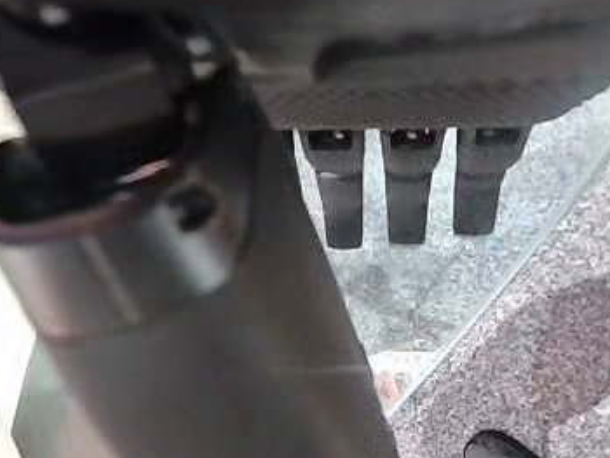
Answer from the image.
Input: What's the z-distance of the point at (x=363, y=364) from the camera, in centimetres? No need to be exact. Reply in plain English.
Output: From the viewpoint of this photo, the point at (x=363, y=364) is 9 centimetres away.
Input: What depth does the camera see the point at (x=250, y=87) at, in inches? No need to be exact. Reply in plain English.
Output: From the lens, the point at (x=250, y=87) is about 3 inches away.
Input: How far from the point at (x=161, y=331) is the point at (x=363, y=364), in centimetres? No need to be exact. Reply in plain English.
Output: The Euclidean distance from the point at (x=363, y=364) to the point at (x=161, y=331) measures 4 centimetres.
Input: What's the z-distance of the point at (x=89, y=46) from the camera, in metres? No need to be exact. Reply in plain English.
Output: The point at (x=89, y=46) has a depth from the camera of 0.06 metres.
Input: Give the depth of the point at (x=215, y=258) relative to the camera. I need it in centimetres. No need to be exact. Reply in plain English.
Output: Along the camera's viewing axis, the point at (x=215, y=258) is 6 centimetres out.
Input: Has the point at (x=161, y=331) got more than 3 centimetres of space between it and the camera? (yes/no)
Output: Yes.
